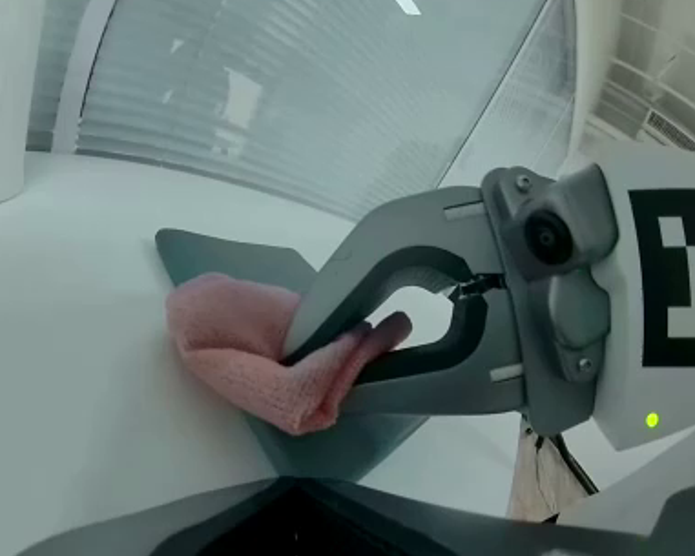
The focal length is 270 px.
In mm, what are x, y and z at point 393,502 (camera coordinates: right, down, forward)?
(18, 70, 71)

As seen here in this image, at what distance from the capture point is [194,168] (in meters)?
0.445

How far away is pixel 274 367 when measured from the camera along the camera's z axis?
0.098m

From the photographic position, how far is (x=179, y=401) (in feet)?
0.336

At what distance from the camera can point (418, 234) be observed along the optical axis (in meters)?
0.114

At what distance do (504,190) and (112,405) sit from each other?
17.5 cm

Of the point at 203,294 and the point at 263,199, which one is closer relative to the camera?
the point at 203,294

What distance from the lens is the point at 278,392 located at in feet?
0.290

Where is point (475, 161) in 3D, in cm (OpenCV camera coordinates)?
(56.6, -52.5, 121.6)

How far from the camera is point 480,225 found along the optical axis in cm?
10.8

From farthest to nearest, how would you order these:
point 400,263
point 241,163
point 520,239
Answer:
1. point 241,163
2. point 400,263
3. point 520,239

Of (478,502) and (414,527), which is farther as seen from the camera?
(478,502)

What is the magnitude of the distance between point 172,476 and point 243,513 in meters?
0.039

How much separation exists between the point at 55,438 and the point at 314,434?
116mm

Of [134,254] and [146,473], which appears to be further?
[134,254]

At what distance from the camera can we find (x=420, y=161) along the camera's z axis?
0.938 metres

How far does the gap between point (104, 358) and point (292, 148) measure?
574mm

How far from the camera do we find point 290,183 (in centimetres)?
62.6

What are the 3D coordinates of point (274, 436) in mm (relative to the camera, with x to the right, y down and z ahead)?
(-31, 71, 106)

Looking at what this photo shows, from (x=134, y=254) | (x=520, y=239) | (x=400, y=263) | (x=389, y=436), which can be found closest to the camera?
(x=520, y=239)

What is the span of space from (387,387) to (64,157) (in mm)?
465

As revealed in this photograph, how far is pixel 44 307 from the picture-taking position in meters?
0.093

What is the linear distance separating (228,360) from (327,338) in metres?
0.043
